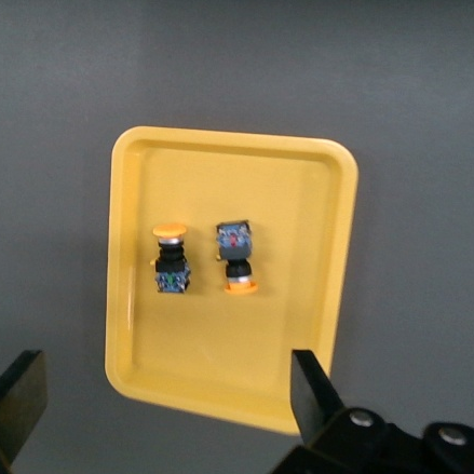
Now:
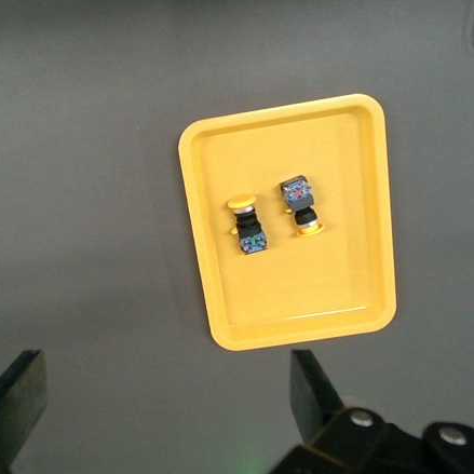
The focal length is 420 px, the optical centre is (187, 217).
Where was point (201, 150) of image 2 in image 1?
[143, 161]
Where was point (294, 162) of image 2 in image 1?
[244, 203]
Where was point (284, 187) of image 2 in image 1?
[220, 228]
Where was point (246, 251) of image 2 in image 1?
[161, 288]
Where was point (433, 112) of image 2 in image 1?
[429, 189]
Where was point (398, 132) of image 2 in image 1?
[379, 201]
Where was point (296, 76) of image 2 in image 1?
[268, 103]
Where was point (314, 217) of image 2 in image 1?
[247, 273]
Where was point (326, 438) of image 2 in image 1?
on the gripper
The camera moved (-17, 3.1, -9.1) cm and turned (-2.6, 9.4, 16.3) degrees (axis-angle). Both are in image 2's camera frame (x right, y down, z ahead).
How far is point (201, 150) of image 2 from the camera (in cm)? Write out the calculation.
Match in image 1: (143, 161)
Lens distortion: small
Without the rotation = (143, 161) rotated by (2.6, -9.4, -16.3) degrees = (54, 165)
Parallax in x = 54 - 201 = -147 px
Pixels from centre = 54 - 187 = -133 px
Depth = (focal length · move right - pixels from centre · move ahead) / parallax = (420 · (-17) - (-133) · (-9.1)) / (-147) = (-7140 - 1210.3) / (-147) = -8350.3 / (-147) = 56.8 cm
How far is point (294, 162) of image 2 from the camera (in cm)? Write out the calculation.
Match in image 1: (244, 203)
Lens distortion: small
Without the rotation = (244, 203) rotated by (2.6, -9.4, -16.3) degrees = (167, 179)
Parallax in x = 167 - 294 = -127 px
Pixels from centre = 167 - 187 = -20 px
Depth = (focal length · move right - pixels from centre · move ahead) / parallax = (420 · (-17) - (-20) · (-9.1)) / (-127) = (-7140 - 182) / (-127) = -7322 / (-127) = 57.7 cm
